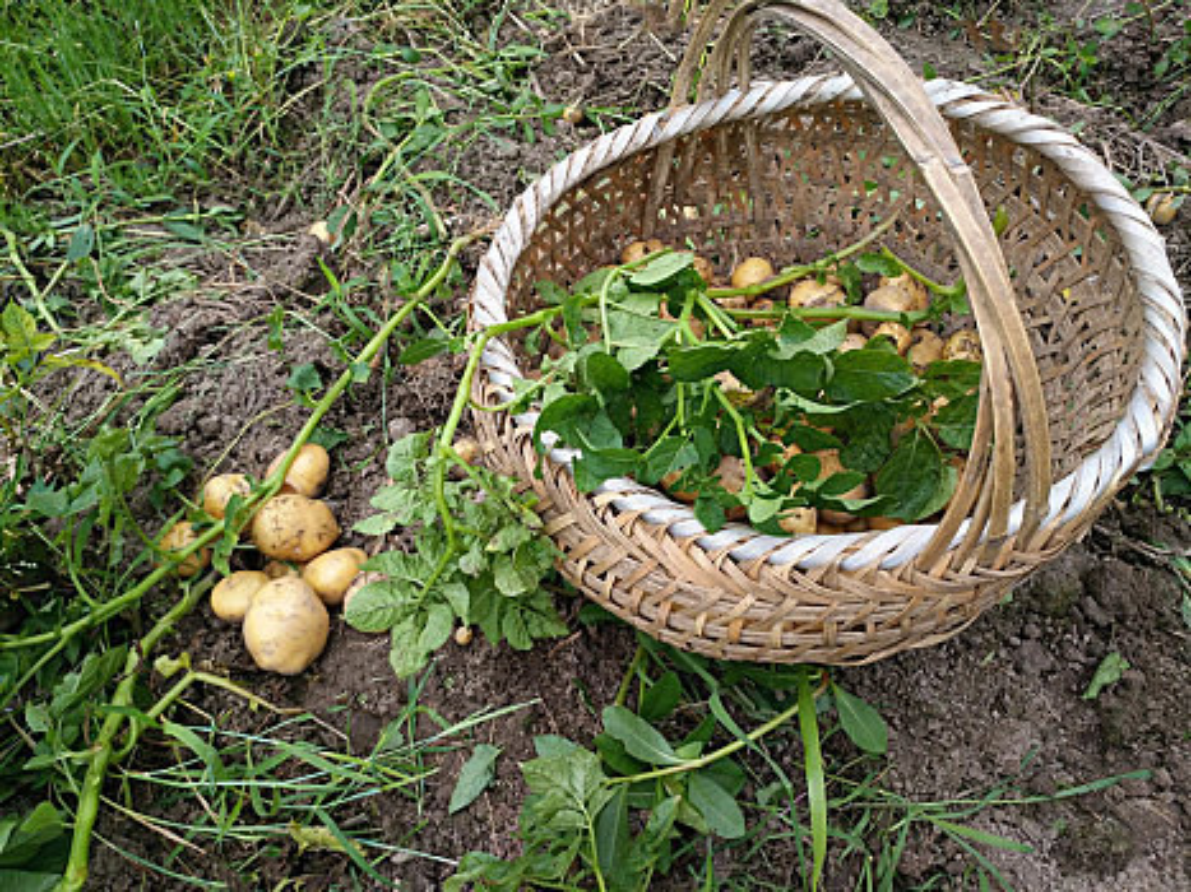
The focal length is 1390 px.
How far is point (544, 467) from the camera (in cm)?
82.8
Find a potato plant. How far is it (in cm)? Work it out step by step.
Pixel: (672, 431)
Endpoints: (345, 595), (962, 304)
Span in pixels = √((962 − 345)² + (595 − 304)²) = 682 px
Real span ≈ 39.8 cm
Depth = focal length × real span / span in pixels = 1390 × 39.8 / 682 = 81.1 cm
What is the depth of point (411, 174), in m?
1.203
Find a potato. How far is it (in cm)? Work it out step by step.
Pixel: (286, 625)
Endpoints: (281, 674), (289, 579)
Span in pixels = √((289 − 281)² + (674 − 579)²) = 95 px
Real span ≈ 6.1 cm
Depth = focal length × real span / span in pixels = 1390 × 6.1 / 95 = 89.3 cm
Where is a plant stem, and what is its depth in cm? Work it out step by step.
Pixel: (725, 748)
Endpoints: (610, 783), (825, 689)
Span in pixels = √((825 − 610)² + (783 − 689)²) = 235 px
Real span ≈ 14.4 cm
Depth = focal length × real span / span in pixels = 1390 × 14.4 / 235 = 85.2 cm
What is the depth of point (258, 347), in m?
1.081
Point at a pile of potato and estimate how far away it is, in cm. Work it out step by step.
Pixel: (855, 337)
Endpoints: (825, 533), (827, 276)
Span in pixels = √((827 − 825)² + (533 − 276)²) = 257 px
Real span ≈ 18.1 cm
Depth = focal length × real span / span in pixels = 1390 × 18.1 / 257 = 97.9 cm
